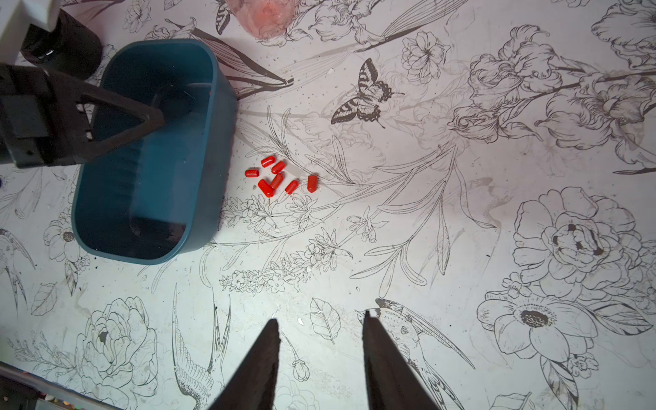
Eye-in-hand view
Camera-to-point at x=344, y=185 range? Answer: Roughly 28.0 cm.
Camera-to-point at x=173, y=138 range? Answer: Roughly 33.6 cm.
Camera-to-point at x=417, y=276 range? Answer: Roughly 25.2 cm.
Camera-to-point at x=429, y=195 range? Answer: Roughly 26.0 cm.
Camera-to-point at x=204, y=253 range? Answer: Roughly 30.5 cm.
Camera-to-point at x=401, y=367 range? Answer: Roughly 6.8 cm.
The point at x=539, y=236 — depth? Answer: Roughly 23.5 cm.
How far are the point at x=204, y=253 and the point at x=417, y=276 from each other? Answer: Roughly 26.5 cm.
